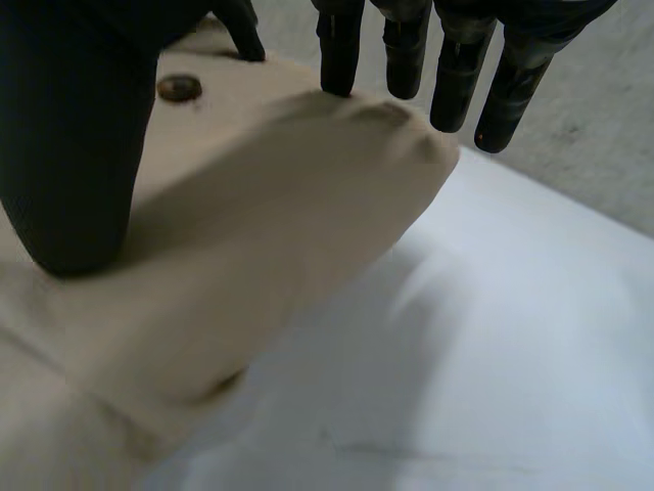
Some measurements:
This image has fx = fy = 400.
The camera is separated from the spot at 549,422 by 17.7 cm.
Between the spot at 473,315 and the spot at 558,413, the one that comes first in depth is the spot at 558,413.
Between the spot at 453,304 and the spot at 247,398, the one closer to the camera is the spot at 247,398.
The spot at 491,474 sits 14.7 cm from the camera.
